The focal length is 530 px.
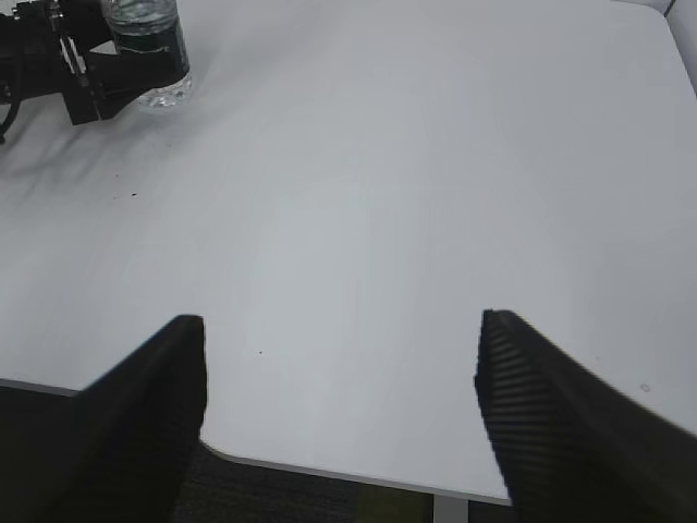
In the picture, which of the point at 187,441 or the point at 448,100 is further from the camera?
the point at 448,100

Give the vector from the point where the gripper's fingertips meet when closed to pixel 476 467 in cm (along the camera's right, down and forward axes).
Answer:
(7.7, 11.1, 20.4)

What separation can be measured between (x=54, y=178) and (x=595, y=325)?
0.44 m

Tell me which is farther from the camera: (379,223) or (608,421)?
(379,223)

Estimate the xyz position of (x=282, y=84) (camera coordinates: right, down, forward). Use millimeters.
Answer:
(-67, -155, 527)

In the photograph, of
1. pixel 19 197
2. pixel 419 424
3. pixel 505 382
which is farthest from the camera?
pixel 19 197

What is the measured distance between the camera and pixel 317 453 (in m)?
0.33

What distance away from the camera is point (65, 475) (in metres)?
0.06

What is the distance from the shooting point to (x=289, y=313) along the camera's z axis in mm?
380

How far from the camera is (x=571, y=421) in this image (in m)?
0.08

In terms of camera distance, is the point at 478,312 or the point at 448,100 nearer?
the point at 478,312

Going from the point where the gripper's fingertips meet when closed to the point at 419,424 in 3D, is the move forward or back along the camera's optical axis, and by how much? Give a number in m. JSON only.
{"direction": "forward", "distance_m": 0.218}

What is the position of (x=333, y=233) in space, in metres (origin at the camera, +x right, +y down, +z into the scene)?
(-0.014, -0.006, 0.424)

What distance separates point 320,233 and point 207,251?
8.8cm

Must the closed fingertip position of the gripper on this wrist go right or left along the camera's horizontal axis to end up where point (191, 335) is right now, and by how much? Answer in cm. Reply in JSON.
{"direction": "left", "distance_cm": 3.1}

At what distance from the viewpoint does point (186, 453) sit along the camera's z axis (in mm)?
107

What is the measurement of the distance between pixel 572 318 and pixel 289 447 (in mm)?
219

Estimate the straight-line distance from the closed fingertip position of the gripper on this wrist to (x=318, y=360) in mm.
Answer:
246

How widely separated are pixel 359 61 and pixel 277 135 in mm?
136

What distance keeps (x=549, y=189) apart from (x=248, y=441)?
319mm

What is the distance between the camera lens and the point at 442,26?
0.60 meters

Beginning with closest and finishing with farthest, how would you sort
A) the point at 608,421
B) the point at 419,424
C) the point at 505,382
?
the point at 608,421, the point at 505,382, the point at 419,424

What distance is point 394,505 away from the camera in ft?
1.16

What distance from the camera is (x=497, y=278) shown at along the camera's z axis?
407mm

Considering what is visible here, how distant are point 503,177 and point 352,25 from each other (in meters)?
0.26

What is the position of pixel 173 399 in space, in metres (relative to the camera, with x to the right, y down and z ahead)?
(-0.033, 0.029, 0.100)

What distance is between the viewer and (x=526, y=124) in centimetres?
51.1
